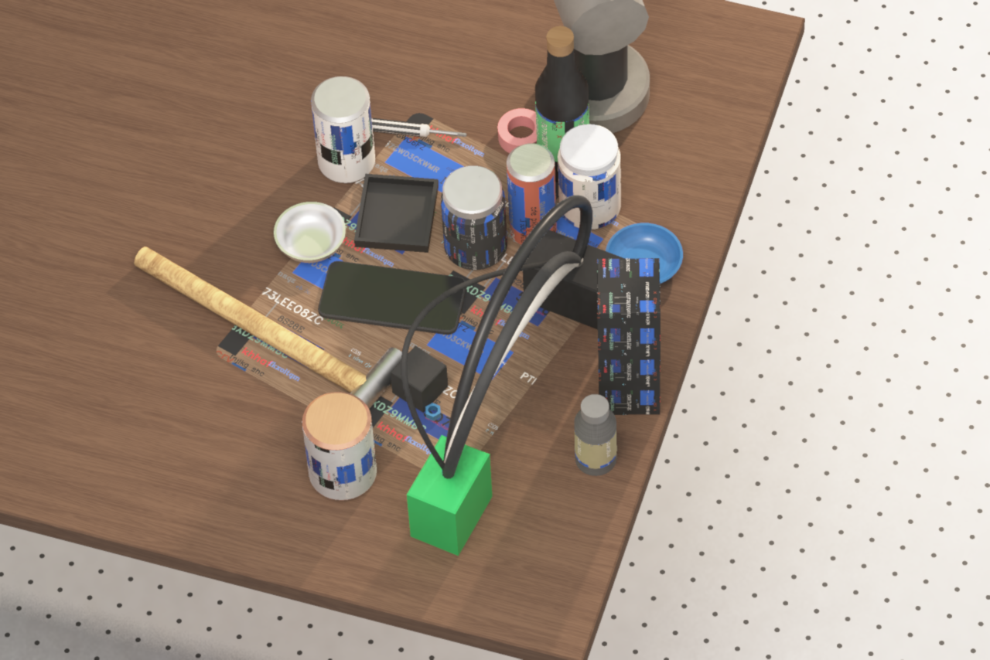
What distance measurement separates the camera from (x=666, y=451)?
16.704 ft

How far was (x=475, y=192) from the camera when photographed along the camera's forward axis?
438.8cm

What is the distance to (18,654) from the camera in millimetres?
4953

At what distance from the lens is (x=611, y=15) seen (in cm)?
440.4

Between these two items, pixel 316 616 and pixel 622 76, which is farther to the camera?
pixel 316 616

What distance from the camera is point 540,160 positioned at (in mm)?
4383

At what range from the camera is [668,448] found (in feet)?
16.71

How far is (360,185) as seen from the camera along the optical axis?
453.8 cm

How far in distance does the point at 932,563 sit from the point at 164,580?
969mm

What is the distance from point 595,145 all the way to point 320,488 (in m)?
0.50

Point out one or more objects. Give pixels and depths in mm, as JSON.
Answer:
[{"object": "cube", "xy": [421, 379], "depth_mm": 4333}, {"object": "can", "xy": [339, 445], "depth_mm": 4210}]

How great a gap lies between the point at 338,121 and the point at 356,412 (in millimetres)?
385

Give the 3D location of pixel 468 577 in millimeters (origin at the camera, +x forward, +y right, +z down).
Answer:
(4240, -29, 265)

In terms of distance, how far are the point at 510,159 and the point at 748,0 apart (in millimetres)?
1200

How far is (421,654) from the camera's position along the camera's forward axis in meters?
4.93

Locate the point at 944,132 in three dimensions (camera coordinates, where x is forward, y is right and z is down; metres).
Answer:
(5.365, 0.609, -0.268)

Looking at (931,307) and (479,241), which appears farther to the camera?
(931,307)

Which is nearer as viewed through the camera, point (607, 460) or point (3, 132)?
point (607, 460)
